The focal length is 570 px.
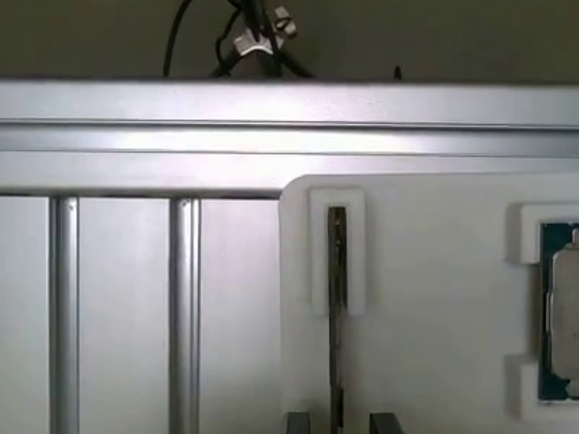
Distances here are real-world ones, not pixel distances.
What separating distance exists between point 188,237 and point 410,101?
0.084 meters

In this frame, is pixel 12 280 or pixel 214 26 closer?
pixel 12 280

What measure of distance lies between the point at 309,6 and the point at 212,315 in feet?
3.094

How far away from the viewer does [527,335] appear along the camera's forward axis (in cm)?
17.2

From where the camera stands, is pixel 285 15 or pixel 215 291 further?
pixel 285 15

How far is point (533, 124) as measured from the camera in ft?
0.595

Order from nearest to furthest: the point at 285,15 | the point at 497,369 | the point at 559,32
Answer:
1. the point at 497,369
2. the point at 285,15
3. the point at 559,32

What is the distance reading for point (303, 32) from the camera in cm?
102.7

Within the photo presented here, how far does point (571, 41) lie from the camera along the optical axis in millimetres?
1021

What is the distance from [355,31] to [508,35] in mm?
279

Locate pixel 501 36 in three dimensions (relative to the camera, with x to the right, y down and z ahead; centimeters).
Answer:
(38.6, -32.8, 102.3)

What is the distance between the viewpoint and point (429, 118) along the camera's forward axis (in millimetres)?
182

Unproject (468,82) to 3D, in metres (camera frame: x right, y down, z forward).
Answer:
(0.058, -0.044, 0.183)

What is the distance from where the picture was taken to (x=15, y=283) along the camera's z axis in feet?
0.610

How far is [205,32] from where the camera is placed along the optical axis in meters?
1.028

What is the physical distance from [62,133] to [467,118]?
131 millimetres

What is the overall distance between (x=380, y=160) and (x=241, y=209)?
1.86 inches

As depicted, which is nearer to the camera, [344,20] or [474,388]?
[474,388]

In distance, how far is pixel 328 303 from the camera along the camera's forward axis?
155mm

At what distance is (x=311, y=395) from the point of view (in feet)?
0.574

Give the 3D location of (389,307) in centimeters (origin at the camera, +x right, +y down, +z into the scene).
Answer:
(3.1, 2.8, 17.5)

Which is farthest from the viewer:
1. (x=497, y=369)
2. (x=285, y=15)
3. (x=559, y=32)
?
(x=559, y=32)

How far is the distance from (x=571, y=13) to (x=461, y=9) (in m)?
0.202
